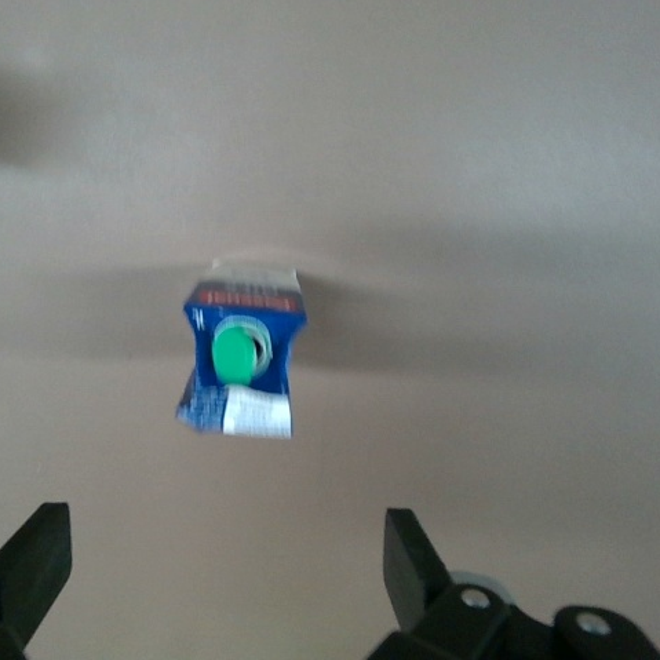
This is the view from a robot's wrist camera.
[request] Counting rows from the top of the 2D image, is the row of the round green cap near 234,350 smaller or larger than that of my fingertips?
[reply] smaller
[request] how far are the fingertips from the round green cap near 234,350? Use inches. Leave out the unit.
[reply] 5.6
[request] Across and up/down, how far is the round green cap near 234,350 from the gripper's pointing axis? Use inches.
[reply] left: 0.2, up: 1.7
